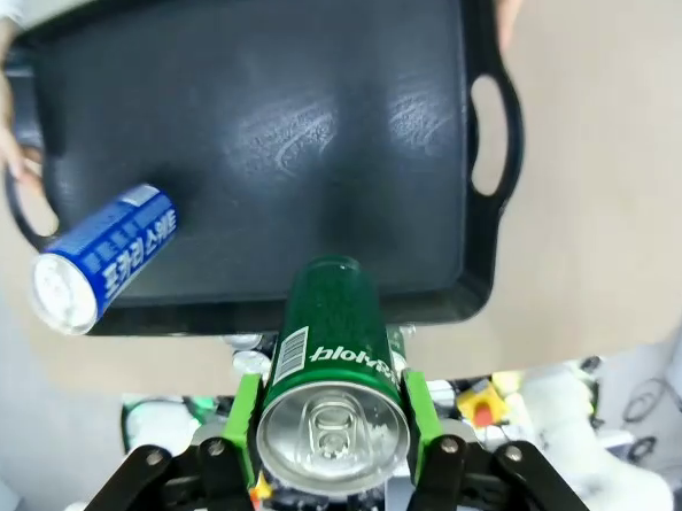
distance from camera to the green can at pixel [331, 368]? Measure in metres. Roughly 0.12 metres.
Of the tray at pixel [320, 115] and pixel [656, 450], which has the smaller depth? The tray at pixel [320, 115].
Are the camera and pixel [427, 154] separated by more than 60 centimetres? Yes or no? No.
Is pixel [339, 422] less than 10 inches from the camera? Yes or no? Yes.
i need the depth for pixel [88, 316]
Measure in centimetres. Roughly 22 centimetres.
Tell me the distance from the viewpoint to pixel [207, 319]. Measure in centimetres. Roughly 36 centimetres.
